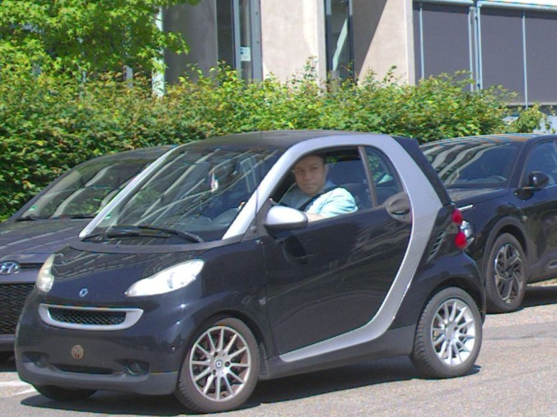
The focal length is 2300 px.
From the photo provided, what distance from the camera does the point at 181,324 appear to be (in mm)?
12835

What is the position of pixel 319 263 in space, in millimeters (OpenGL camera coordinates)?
(237, -314, -13217)

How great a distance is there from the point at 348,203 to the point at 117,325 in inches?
60.4

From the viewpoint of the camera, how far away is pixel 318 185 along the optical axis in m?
13.1

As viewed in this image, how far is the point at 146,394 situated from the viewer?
12.8 metres

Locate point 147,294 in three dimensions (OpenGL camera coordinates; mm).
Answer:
(-732, -476, -12889)

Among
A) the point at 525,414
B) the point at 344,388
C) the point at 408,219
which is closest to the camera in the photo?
the point at 525,414

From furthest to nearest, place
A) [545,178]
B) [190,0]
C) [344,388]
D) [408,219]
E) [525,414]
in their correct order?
[190,0] > [545,178] > [408,219] > [344,388] > [525,414]

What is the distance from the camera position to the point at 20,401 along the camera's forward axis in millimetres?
12813

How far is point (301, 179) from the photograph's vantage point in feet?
44.4

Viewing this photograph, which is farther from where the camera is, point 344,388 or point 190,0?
point 190,0

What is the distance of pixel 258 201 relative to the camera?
1300 cm

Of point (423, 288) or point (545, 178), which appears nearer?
point (423, 288)

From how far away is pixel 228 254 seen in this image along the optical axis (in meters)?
12.7

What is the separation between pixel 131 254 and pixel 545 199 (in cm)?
733

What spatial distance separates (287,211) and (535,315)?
174 inches

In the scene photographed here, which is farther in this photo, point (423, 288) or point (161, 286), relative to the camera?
point (423, 288)

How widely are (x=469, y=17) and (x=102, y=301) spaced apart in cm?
2801

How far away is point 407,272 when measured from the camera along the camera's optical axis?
538 inches

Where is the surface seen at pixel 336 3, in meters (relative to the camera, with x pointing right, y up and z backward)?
(0.86, 3.07, -34.43)

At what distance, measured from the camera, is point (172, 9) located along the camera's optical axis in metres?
23.3

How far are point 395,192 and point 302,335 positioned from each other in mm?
1142

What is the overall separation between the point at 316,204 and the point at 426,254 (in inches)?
44.3
